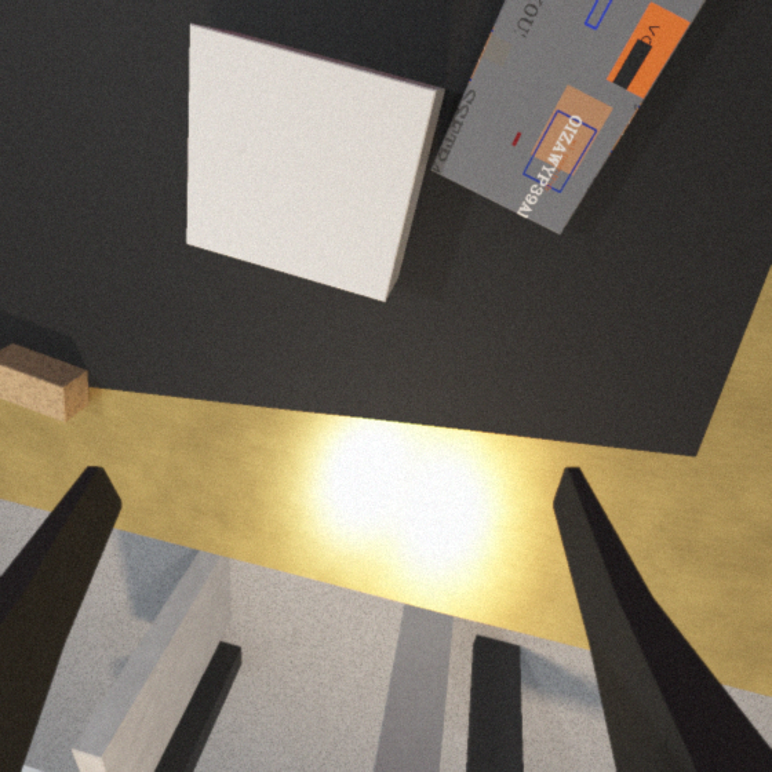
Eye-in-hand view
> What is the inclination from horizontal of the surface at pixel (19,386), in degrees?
0
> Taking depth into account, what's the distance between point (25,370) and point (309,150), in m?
0.311
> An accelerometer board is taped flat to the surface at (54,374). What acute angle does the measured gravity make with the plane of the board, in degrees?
0
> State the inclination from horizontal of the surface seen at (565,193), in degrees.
0
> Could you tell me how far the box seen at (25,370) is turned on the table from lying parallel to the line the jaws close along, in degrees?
17
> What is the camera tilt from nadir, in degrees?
32
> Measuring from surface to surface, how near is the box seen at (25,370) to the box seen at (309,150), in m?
0.192
